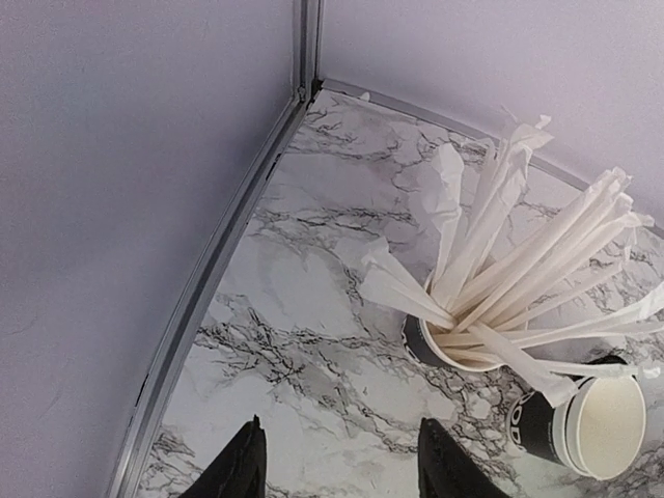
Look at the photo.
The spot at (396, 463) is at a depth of 11 inches.
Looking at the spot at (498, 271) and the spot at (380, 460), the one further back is the spot at (380, 460).
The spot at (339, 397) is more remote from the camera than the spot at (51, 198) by 6 inches.
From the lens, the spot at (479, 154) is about 17 inches away.
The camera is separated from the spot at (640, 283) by 15 inches.
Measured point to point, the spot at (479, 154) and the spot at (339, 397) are 14 inches apart.
